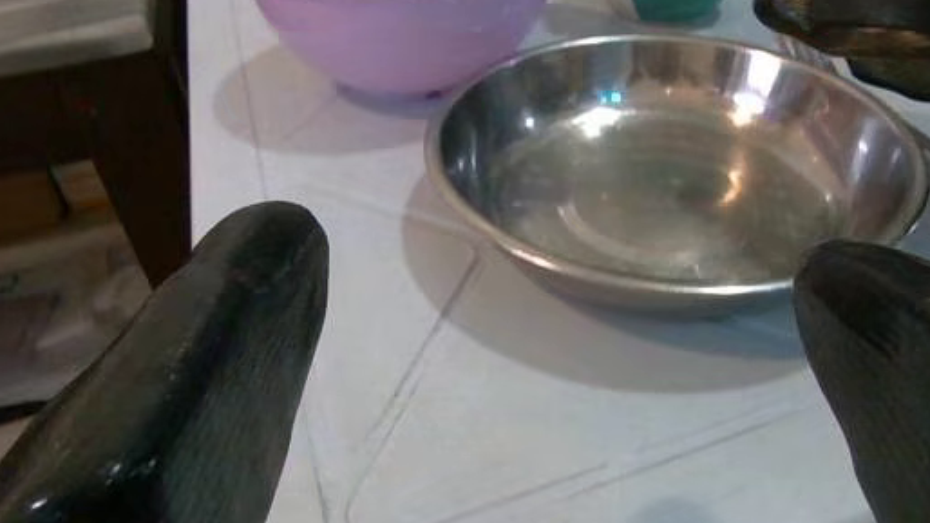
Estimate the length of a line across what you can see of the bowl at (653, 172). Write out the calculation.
Actual size ~ 15.1 cm
Opposite edges: (426, 153), (926, 196)
Size in pixels = sqrt((926 - 426)**2 + (196 - 153)**2) = 502 px
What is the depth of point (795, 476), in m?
0.176
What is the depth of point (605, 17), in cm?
41.3
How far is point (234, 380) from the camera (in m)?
0.068
